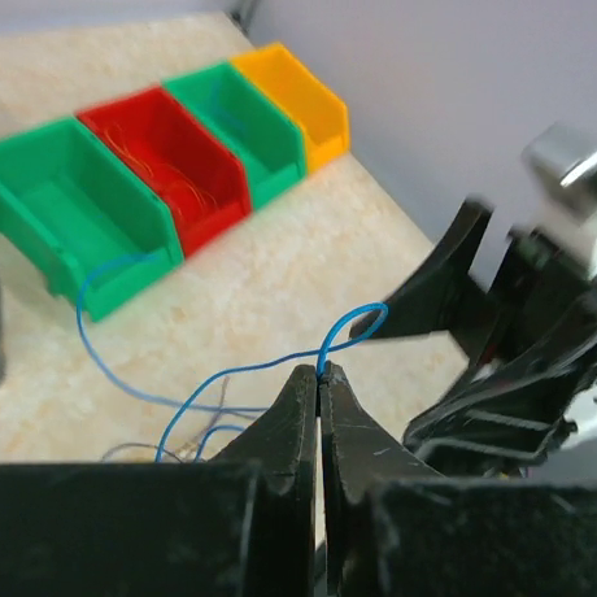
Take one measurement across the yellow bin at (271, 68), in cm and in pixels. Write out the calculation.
Physical size ~ 18.4 cm
Edges: (263, 48), (338, 154)
Size in pixels = sqrt((338 - 263)**2 + (154 - 48)**2) = 130 px
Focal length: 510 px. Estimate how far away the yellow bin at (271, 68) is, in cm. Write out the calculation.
Depth = focal length * physical size / size in pixels = 510 * 18.4 / 130 = 72.2 cm
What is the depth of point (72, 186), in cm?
56.3
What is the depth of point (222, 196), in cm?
62.4
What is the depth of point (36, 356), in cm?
46.4
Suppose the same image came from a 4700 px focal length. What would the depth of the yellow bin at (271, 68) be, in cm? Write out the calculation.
Depth = focal length * physical size / size in pixels = 4700 * 18.4 / 130 = 665.2 cm
